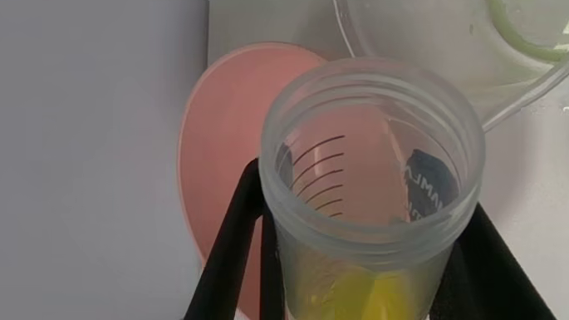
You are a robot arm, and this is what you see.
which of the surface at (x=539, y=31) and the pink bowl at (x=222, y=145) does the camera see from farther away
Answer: the pink bowl at (x=222, y=145)
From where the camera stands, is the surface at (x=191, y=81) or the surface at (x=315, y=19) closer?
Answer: the surface at (x=315, y=19)
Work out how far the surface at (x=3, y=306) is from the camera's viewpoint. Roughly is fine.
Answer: about 31 centimeters
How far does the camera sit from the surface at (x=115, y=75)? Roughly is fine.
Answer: about 32 centimeters
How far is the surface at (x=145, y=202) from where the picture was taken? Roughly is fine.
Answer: about 37 centimeters
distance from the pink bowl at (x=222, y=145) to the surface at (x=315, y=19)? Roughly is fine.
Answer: about 9 centimeters
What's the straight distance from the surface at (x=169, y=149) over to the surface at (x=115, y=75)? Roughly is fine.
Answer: about 7 centimeters
